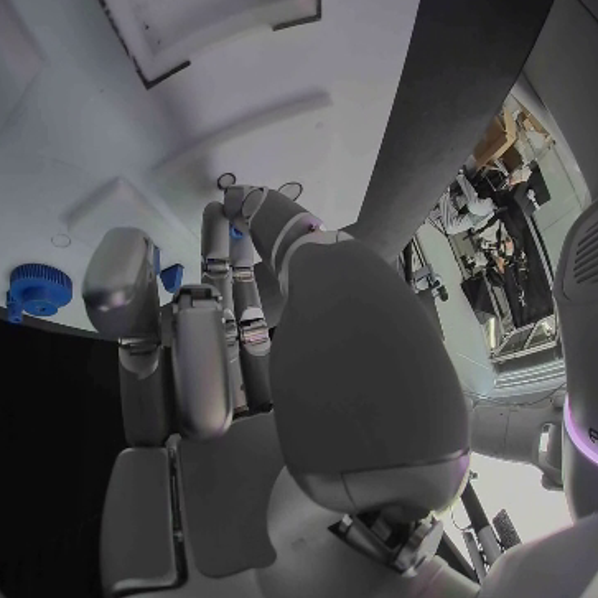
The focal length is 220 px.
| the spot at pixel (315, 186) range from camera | 17.0 centimetres. |
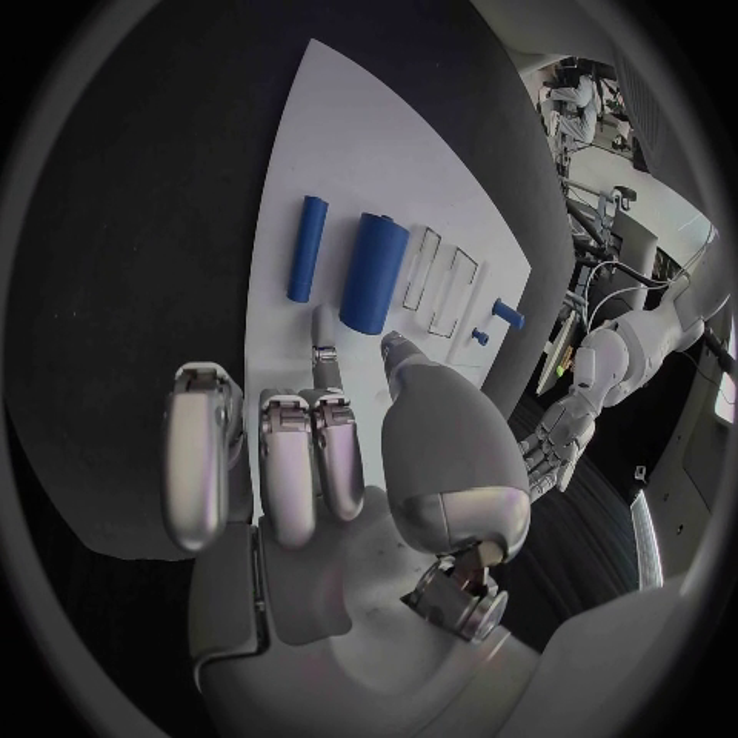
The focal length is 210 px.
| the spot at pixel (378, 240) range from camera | 11.1 centimetres. |
